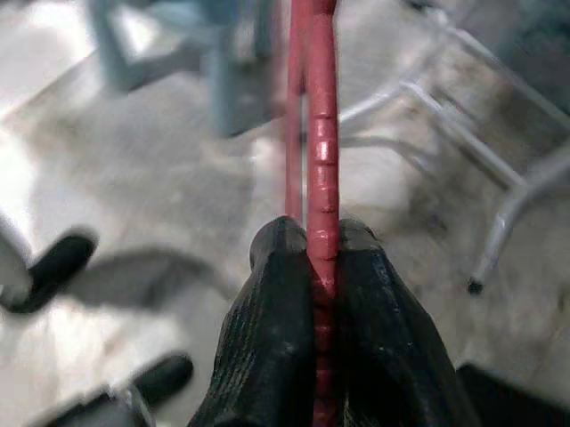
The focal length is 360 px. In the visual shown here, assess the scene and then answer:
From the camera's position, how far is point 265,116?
32.89 inches

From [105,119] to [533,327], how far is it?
105.2cm

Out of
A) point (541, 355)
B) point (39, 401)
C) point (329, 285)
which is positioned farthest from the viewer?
point (541, 355)

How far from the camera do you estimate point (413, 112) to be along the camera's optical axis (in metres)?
0.882

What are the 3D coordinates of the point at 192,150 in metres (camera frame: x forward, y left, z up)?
(0.783, 0.198, 0.129)

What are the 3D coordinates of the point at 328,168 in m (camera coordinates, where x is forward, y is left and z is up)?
(0.072, -0.009, 0.008)

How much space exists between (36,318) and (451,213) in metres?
0.860

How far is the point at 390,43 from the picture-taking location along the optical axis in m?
0.934

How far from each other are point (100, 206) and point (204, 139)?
0.255 m

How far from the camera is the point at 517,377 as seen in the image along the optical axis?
2.522 ft

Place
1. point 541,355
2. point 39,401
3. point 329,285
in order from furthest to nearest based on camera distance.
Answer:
point 541,355, point 39,401, point 329,285

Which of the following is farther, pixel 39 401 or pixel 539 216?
pixel 539 216

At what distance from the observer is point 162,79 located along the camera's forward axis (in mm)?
839

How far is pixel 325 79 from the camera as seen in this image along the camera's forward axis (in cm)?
7.2

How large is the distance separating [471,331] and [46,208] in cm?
90.3

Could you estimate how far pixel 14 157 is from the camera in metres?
0.732

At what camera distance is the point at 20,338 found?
0.619 metres

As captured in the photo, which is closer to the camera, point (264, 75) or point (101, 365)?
point (101, 365)

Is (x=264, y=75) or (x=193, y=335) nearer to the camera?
(x=193, y=335)

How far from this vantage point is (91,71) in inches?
32.51

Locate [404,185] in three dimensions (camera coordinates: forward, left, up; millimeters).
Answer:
(830, -278, 57)

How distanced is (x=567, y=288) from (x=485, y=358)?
0.876ft

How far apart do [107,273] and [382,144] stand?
647mm
